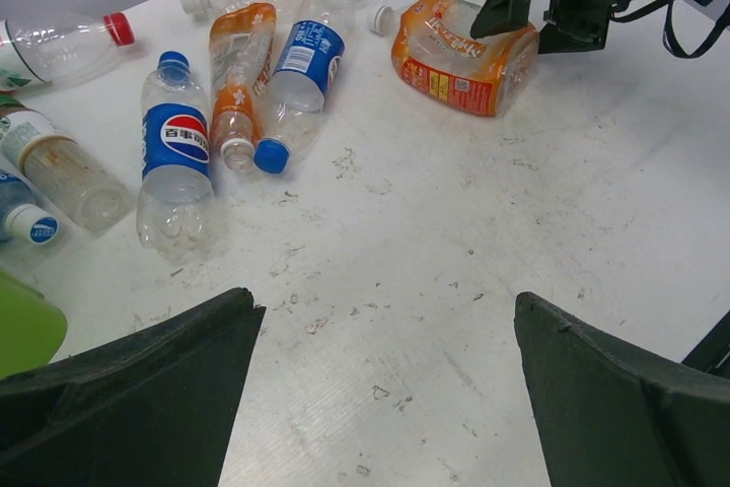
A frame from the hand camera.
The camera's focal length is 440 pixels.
Prompt: Which should be considered farther from the gripper's fingertips, the blue bottle near (x=7, y=217) or the green bottle near (x=16, y=322)?
Response: the blue bottle

Prompt: Is the blue cap near (x=273, y=154) located right or left of the gripper in the camera view?
Response: left

Prompt: Relative to where the green bottle near (x=16, y=322) is in the frame, is the blue cap near (x=273, y=154) up or down?
Response: up

